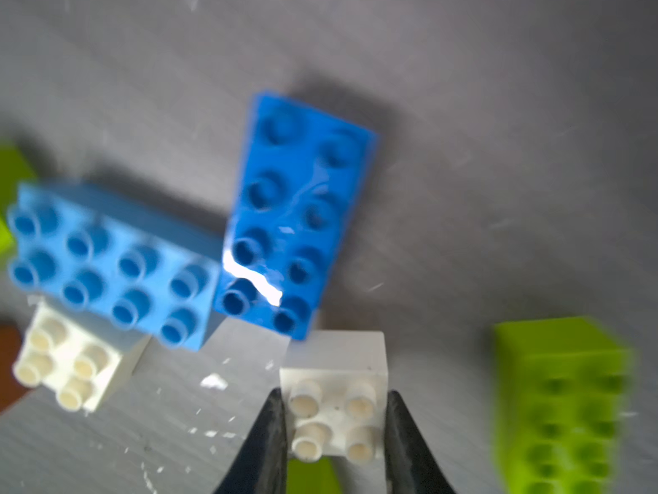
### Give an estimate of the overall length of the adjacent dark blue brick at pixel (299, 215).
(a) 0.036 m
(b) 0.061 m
b

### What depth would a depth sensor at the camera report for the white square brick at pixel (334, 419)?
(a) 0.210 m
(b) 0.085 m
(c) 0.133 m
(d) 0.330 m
b

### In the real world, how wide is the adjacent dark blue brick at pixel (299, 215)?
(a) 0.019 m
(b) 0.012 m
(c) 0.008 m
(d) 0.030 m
d

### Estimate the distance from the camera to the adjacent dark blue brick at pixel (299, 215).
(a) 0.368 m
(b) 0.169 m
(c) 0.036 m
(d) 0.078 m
d

